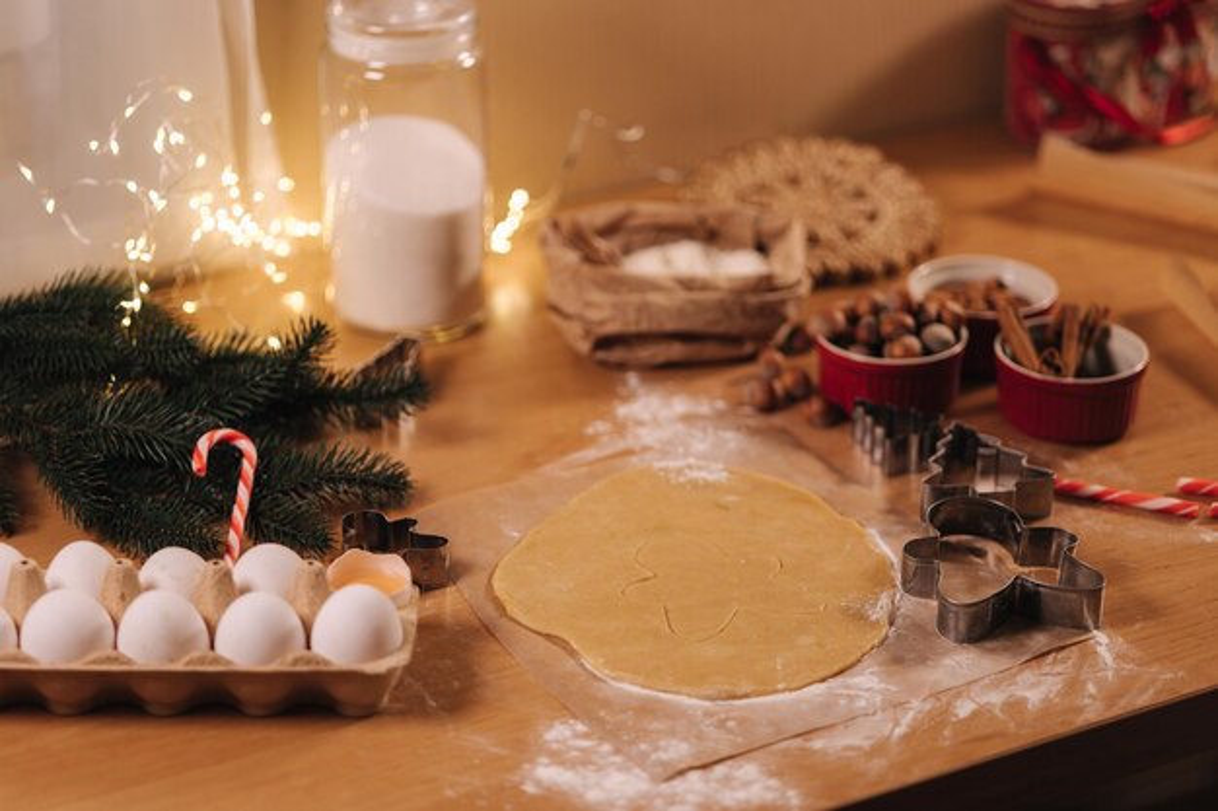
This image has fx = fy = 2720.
Before I do anything, I need to know how wide the white egg near (x=357, y=627) is.
a: 0.02 m
b: 0.08 m
c: 0.14 m
d: 0.04 m
d
Before I do anything, I need to know how wide the red bowl with spices near (x=1073, y=393) is.
a: 0.03 m
b: 0.09 m
c: 0.02 m
d: 0.05 m
b
Can u tell how long the metal cookie cutter near (x=1022, y=586) is
a: 0.17 m
b: 0.27 m
c: 0.11 m
c
